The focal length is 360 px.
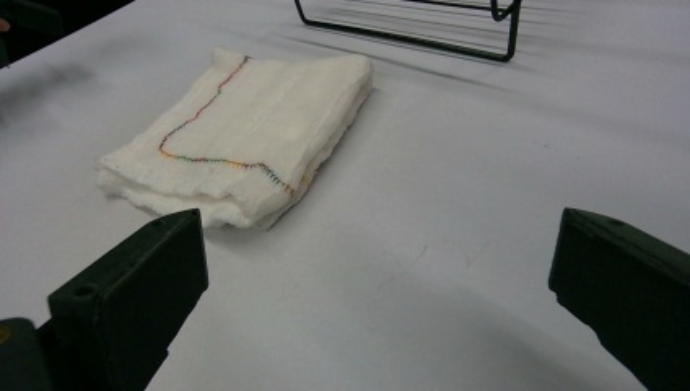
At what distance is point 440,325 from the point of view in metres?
0.129

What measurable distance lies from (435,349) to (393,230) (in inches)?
2.12

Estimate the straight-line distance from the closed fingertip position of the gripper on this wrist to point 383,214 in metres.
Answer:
0.056

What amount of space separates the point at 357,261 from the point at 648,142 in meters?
0.141

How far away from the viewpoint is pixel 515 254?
139mm

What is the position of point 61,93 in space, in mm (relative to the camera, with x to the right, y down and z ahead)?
(-300, -107, 371)

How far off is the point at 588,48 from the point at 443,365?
0.205 metres

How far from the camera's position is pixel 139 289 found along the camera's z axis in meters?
0.064

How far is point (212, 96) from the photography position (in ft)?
0.819

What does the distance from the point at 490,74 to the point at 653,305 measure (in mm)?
184

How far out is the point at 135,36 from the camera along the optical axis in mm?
435

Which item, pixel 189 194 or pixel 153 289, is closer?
pixel 153 289

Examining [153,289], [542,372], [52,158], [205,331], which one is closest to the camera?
[153,289]

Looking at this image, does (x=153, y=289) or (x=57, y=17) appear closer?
(x=153, y=289)

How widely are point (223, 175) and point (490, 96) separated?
15.6 cm

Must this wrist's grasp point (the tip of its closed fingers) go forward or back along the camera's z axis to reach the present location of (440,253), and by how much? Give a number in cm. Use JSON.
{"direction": "forward", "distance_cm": 3.5}

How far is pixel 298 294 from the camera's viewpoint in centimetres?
15.2

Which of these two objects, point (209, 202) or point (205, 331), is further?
point (209, 202)

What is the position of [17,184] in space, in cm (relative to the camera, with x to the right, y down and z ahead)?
(-25.3, -0.8, 27.1)

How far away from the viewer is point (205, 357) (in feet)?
0.471

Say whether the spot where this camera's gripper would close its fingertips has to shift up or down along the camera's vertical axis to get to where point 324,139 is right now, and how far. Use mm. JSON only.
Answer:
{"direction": "up", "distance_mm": 37}

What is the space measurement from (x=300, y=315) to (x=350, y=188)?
69mm

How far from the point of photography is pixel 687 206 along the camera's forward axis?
0.135m

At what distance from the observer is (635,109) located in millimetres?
171

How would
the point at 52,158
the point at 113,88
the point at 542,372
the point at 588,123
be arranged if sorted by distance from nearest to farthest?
the point at 542,372 < the point at 588,123 < the point at 52,158 < the point at 113,88

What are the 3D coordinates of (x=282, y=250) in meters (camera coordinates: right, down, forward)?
(-0.030, 0.026, 0.169)

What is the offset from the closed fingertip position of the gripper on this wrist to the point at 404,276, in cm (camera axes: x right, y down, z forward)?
(1.6, 2.7, 3.3)
